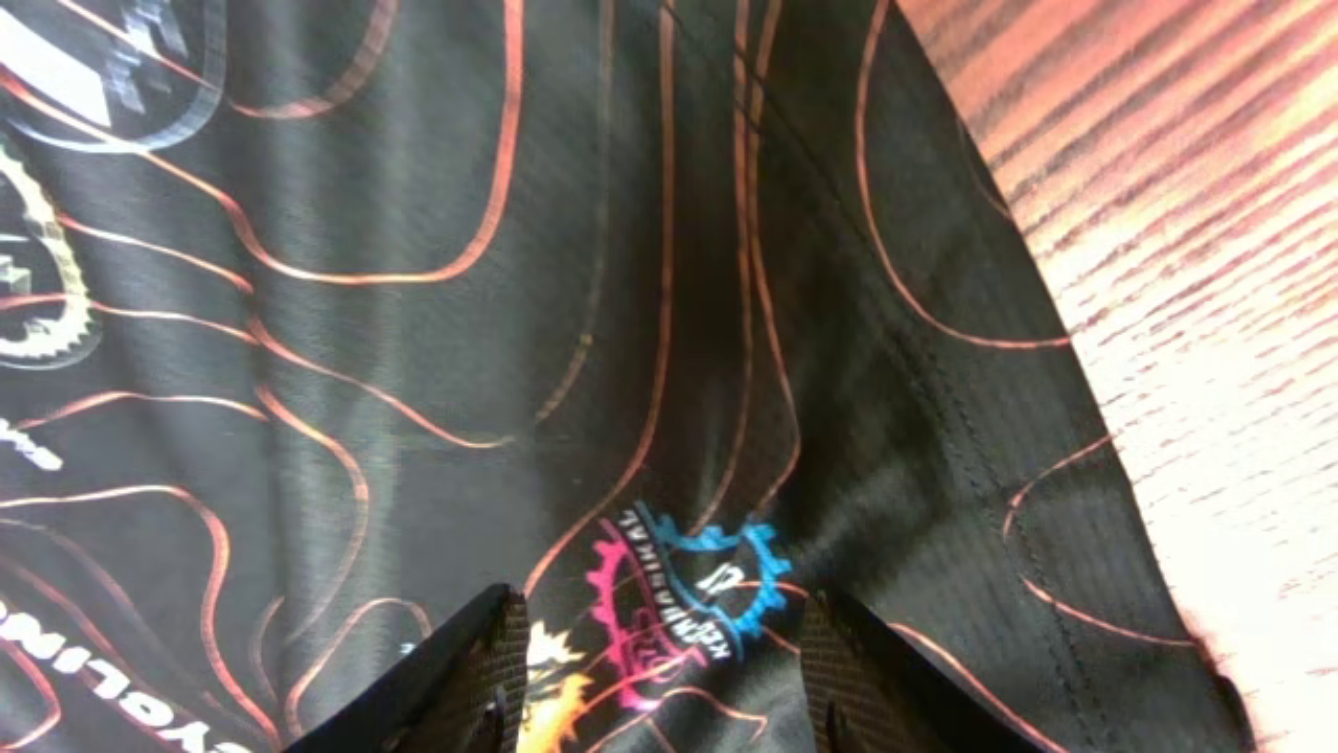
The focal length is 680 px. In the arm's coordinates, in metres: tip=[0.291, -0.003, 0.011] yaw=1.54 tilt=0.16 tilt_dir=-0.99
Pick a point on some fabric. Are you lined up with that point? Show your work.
Fabric: pixel (523, 293)
Going straight down, the gripper lands at: (675, 544)
Gap right in the image: about -0.022 m
Gap up in the image: about 0.040 m
Image right, in the arm's axes = (cos(yaw), sin(yaw)) = (cos(1.54), sin(1.54)) = (0.031, 1.000)
Image up, in the arm's axes = (-sin(yaw), cos(yaw)) = (-1.000, 0.031)
Move = gap right * image right + gap up * image up = -0.022 * (0.031, 1.000) + 0.040 * (-1.000, 0.031) = (-0.041, -0.021) m
New position = tip + move = (0.291, -0.003) + (-0.041, -0.021) = (0.250, -0.024) m
Length of the move = sqrt((-0.041)^2 + (-0.021)^2) = 0.046 m
Lined up (within 0.02 m)? 0.046 >= 0.02, so no
